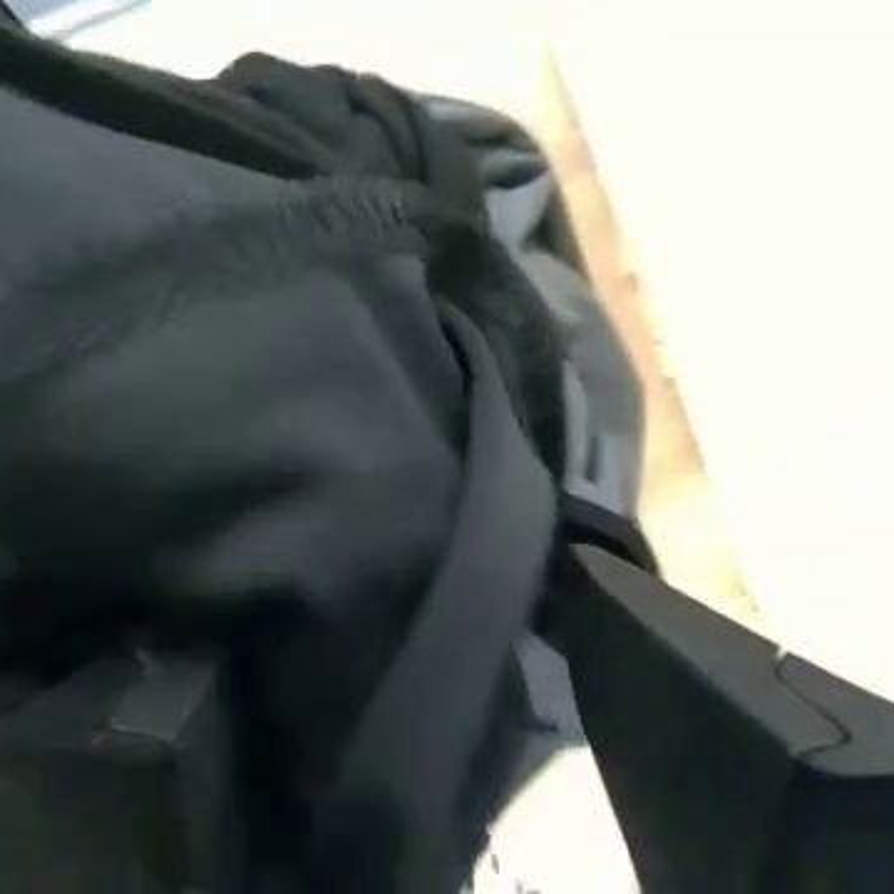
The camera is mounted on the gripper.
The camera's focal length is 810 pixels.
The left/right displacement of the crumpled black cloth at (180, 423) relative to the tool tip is 2.4 cm to the left.
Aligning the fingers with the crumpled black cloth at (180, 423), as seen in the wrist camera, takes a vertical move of 3.6 cm up.
